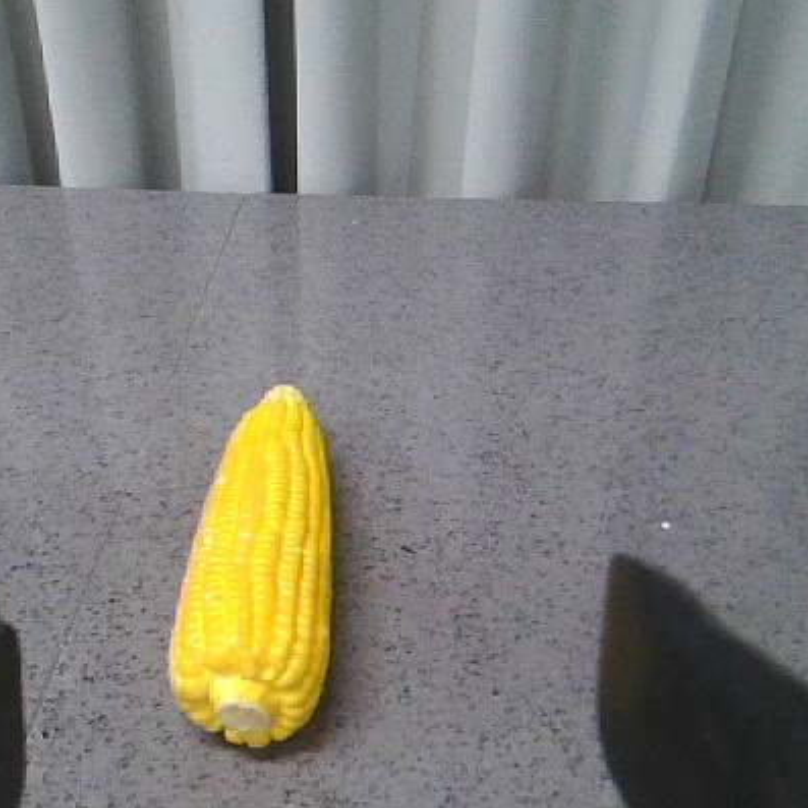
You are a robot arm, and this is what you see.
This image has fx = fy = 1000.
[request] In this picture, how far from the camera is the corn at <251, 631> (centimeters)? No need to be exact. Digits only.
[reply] 31
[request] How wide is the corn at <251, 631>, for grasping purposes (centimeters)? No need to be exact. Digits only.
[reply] 5
